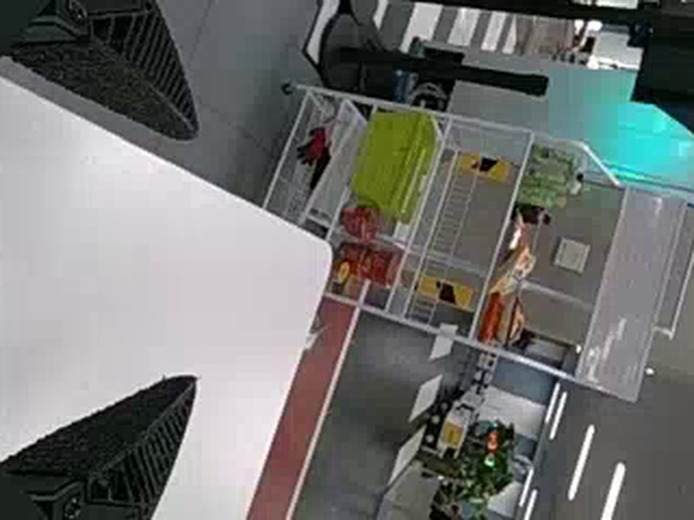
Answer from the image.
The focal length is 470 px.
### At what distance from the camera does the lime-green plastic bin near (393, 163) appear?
1.57 m

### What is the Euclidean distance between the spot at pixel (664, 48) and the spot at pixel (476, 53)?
1.05 m

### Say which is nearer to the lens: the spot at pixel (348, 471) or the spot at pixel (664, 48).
The spot at pixel (664, 48)

